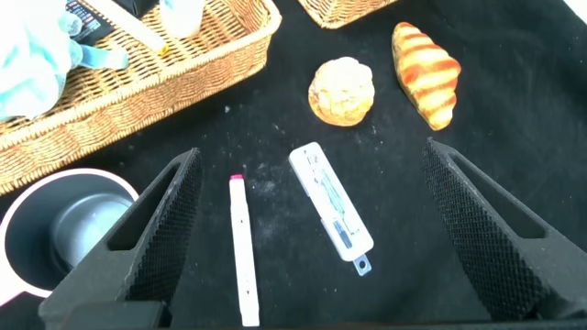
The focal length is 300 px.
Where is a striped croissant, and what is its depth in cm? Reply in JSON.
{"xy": [426, 69], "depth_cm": 36.5}
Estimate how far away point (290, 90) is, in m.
0.352
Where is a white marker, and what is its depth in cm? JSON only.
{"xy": [239, 209], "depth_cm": 27.7}
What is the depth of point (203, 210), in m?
0.281
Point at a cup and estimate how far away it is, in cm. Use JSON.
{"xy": [66, 211], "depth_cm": 24.5}
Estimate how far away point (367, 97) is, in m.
0.325
